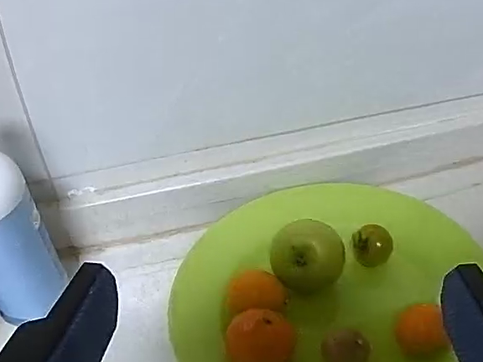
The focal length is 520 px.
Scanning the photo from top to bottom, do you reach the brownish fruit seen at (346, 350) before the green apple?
No.
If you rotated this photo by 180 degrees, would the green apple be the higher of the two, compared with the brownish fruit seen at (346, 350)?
No.
